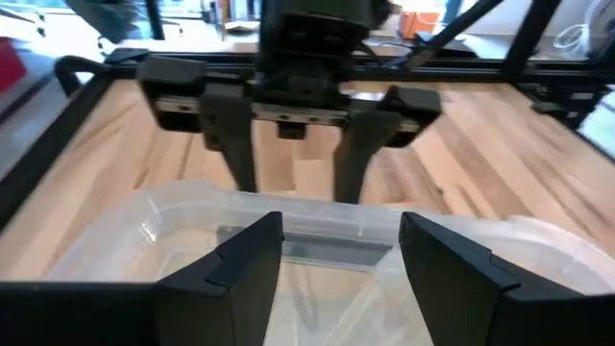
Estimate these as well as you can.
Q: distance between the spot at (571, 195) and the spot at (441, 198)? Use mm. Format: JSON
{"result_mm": 141}
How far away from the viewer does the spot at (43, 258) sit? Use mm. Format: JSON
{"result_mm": 208}
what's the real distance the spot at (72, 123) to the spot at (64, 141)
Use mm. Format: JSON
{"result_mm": 28}
